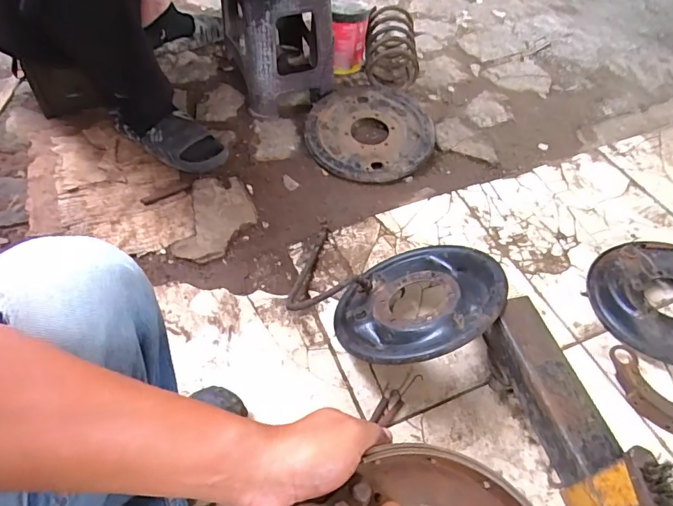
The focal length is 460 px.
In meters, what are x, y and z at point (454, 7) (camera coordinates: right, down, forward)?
(0.393, -0.821, 1.534)

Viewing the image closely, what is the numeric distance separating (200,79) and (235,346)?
80.6cm

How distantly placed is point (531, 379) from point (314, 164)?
0.68 metres

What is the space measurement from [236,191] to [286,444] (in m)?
0.77

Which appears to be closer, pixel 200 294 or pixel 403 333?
pixel 403 333

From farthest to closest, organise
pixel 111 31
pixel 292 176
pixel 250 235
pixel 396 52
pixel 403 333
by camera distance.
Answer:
pixel 396 52 → pixel 292 176 → pixel 250 235 → pixel 111 31 → pixel 403 333

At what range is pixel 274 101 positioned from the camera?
1.11m

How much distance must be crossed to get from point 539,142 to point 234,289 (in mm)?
791

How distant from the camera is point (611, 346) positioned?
771 millimetres

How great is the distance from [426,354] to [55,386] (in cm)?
45.7

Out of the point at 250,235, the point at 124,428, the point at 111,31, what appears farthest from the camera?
the point at 250,235

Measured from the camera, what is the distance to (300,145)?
3.634ft

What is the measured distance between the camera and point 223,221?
0.93 metres

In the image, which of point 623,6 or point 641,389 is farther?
point 623,6

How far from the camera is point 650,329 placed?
2.496 feet

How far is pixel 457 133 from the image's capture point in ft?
3.58

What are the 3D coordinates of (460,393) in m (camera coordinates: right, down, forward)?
(0.199, 0.226, 0.736)

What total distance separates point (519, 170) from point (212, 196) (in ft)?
2.26

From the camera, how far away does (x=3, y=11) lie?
2.424 feet

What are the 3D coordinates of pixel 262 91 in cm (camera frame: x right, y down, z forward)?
(-17.7, -38.8, 110.1)

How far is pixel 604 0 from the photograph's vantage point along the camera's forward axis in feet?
5.05

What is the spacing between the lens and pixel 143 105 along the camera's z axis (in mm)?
968

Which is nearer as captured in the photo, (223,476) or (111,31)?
(223,476)
